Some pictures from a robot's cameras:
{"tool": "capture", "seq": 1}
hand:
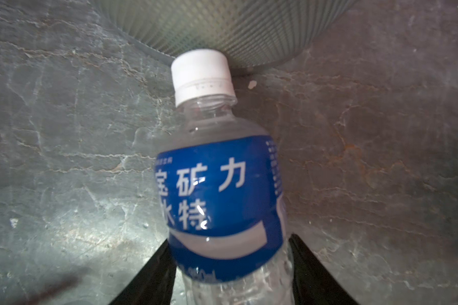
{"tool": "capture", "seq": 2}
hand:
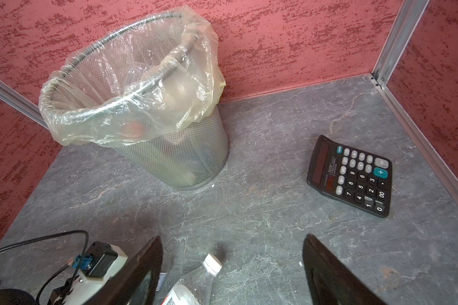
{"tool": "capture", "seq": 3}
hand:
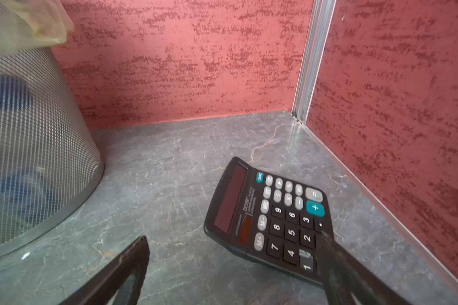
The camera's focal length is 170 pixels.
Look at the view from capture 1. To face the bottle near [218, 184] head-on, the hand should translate 0.3 cm to the left and 4.9 cm up.
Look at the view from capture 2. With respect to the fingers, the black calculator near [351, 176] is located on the right.
